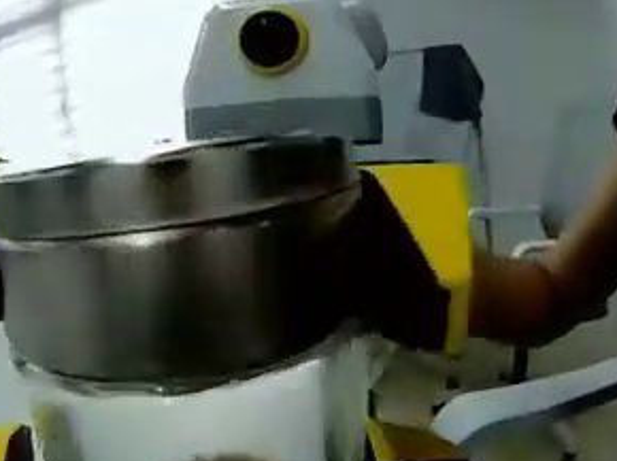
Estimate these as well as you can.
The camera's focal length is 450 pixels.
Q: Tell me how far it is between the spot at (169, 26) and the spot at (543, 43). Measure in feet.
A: 6.9ft
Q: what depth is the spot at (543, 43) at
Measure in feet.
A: 7.1ft
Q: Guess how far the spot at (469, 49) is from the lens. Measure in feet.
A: 7.0ft
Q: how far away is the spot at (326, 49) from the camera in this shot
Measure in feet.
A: 0.5ft
